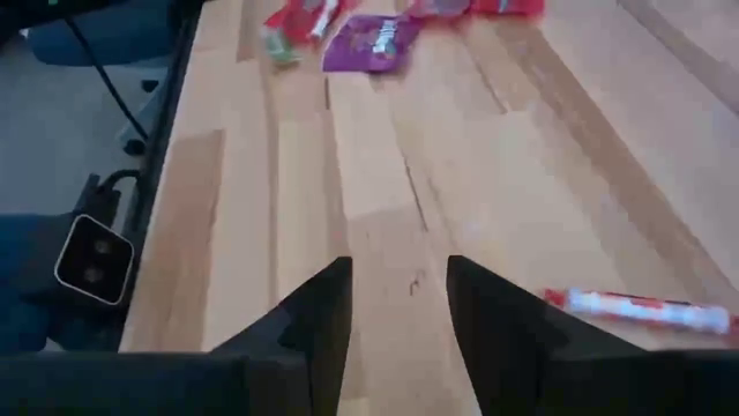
Of the spot at (275, 253) and the spot at (738, 320), the camera is farther from the spot at (275, 253).
Looking at the spot at (457, 81) and the spot at (43, 147), what sits nearer the lens is the spot at (457, 81).
Looking at the spot at (296, 101) and the spot at (392, 250), what sits nearer the lens is the spot at (392, 250).
